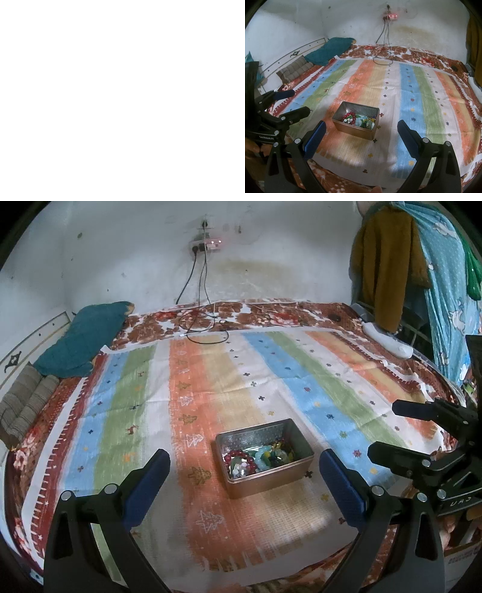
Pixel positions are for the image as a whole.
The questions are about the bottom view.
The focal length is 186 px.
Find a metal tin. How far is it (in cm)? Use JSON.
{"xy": [296, 474], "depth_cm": 27.8}
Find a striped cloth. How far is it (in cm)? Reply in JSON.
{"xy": [211, 370], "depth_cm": 55.8}
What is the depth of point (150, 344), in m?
0.696
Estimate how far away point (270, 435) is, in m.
0.336
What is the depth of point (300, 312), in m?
1.017
